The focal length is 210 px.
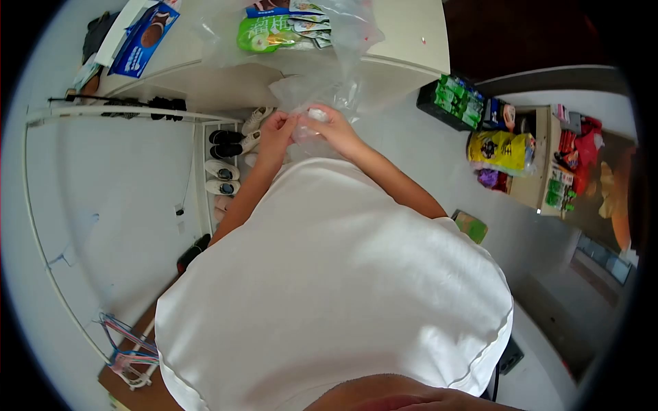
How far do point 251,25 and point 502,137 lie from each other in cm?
154.7

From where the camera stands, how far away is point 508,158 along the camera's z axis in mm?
960

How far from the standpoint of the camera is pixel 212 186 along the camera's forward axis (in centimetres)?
135.2

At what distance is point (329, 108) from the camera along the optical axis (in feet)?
1.372

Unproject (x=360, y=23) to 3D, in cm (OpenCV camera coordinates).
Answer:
(6.4, -29.7, 25.4)

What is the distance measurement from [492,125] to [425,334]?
1.617 meters

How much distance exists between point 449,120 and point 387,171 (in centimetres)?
130.4

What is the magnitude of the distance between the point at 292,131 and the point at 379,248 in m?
0.296

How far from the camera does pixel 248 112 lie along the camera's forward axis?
1.273 meters

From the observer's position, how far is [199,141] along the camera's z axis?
138.3 cm

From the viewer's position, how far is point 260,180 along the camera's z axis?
394 mm

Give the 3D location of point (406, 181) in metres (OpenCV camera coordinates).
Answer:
(0.173, -0.041, 0.404)

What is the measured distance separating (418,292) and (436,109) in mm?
1462

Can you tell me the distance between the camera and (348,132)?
420 mm

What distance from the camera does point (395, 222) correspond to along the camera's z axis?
0.836 feet

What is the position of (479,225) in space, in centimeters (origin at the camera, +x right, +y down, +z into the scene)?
(134.7, 20.9, 142.7)

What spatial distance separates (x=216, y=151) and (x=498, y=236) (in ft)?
7.900

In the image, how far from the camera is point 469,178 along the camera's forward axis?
1.411m
